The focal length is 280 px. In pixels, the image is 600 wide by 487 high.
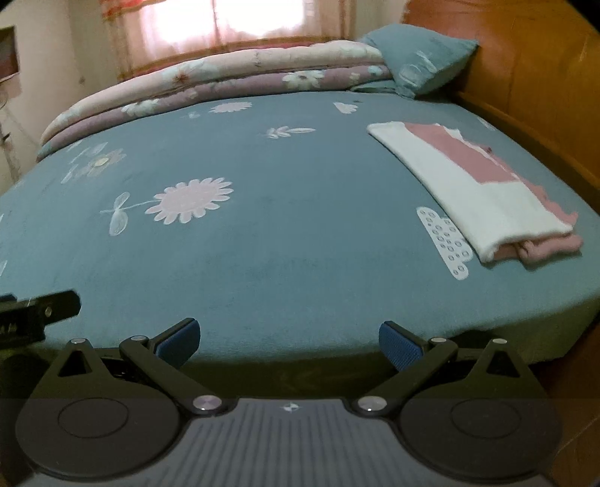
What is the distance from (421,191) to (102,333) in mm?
463

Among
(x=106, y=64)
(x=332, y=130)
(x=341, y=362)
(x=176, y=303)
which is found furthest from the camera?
(x=106, y=64)

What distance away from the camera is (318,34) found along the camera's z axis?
6.244 feet

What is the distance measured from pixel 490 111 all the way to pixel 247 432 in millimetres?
1072

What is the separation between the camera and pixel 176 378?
0.065 meters

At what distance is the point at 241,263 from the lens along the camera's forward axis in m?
0.298

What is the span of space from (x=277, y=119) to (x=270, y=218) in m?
0.462

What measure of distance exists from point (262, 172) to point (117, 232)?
255mm

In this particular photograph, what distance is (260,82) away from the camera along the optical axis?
37.29 inches

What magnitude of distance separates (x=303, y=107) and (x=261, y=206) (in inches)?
21.85

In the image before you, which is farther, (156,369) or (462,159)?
(462,159)

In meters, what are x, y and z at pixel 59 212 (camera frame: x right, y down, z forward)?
(-0.516, -0.098, 0.443)

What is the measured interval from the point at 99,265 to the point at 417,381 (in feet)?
1.256

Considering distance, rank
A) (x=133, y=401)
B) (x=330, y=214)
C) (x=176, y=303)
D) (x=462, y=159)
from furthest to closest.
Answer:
(x=462, y=159), (x=330, y=214), (x=176, y=303), (x=133, y=401)

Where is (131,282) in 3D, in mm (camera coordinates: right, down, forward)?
(-189, 30, 284)

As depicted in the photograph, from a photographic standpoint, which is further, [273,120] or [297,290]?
[273,120]

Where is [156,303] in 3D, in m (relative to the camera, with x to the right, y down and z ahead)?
(-0.142, 0.049, 0.262)

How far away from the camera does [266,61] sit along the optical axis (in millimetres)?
906

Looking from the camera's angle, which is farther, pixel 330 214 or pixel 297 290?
pixel 330 214

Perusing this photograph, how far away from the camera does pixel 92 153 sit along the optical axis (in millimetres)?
716

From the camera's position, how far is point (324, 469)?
3.8 cm

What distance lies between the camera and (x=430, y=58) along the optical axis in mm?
751

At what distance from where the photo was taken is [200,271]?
11.50 inches
